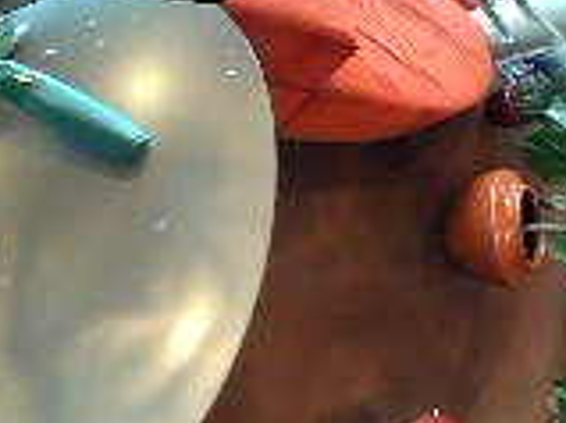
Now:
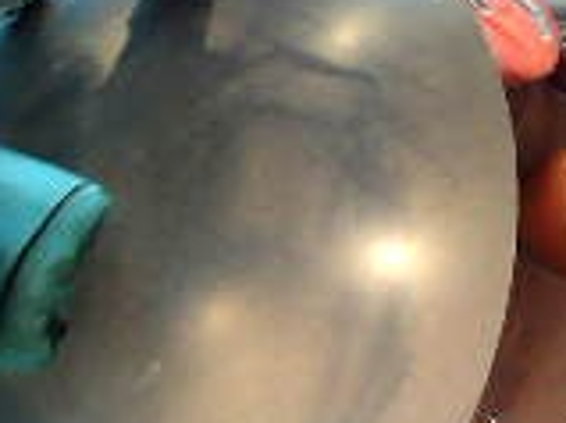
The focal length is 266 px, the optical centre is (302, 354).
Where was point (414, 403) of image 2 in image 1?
[219, 202]
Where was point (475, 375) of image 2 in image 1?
[251, 202]
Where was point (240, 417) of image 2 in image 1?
[162, 190]
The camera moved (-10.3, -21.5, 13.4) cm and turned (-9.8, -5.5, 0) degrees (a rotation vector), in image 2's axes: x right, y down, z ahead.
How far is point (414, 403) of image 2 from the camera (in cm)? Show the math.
In image 1: (219, 202)
Lens distortion: too large to triangulate
Estimated depth ≈ 8.9 cm
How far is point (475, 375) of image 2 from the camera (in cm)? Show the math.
In image 1: (251, 202)
Lens distortion: too large to triangulate
Estimated depth ≈ 9.9 cm
